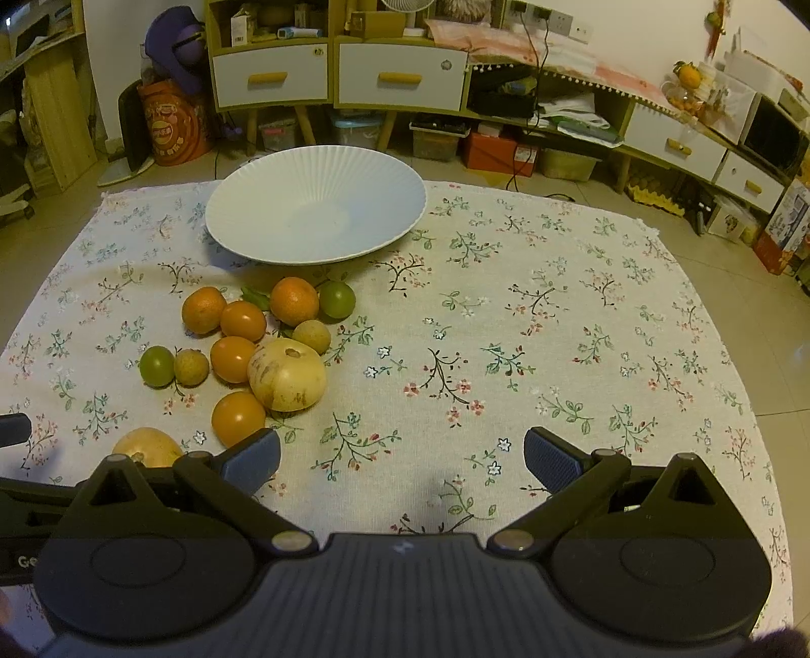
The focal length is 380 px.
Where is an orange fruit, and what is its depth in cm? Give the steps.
Position in the image: (293, 300)
Endpoints: (270, 311), (316, 291)
Span in the image = √((316 - 270)² + (311 - 291)²) = 50 px
Actual span ≈ 3.7 cm
Distance from the camera = focal length · actual span / span in the image = 380 · 3.7 / 50 = 28.1 cm
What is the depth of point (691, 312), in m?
0.33
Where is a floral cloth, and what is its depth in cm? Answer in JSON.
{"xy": [513, 314], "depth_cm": 29.4}
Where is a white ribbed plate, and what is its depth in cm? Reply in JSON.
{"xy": [310, 204], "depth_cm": 37.0}
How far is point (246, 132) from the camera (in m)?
1.08
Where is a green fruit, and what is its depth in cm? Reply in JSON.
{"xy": [156, 366], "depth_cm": 22.5}
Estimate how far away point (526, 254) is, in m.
0.34
